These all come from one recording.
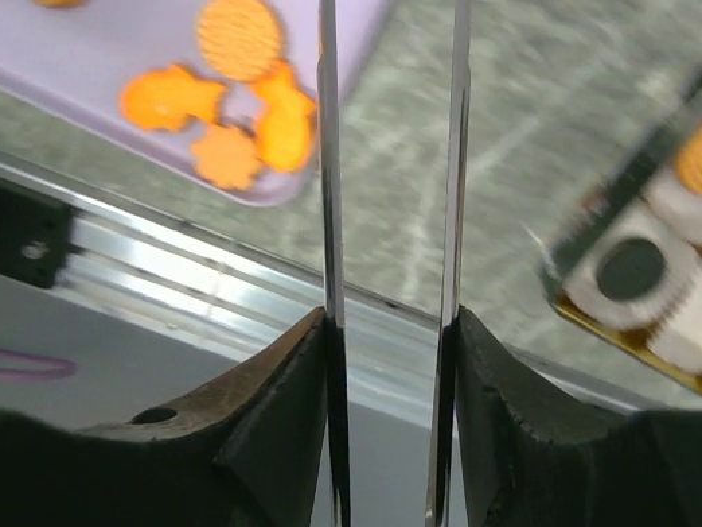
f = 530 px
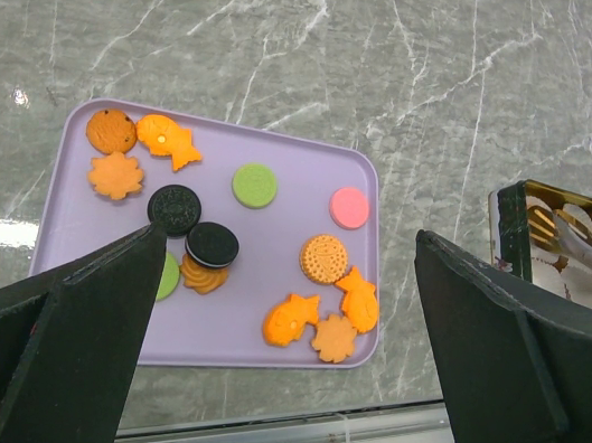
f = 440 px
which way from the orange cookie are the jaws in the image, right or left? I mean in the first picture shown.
Right.

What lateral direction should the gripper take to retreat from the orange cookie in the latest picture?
Right.

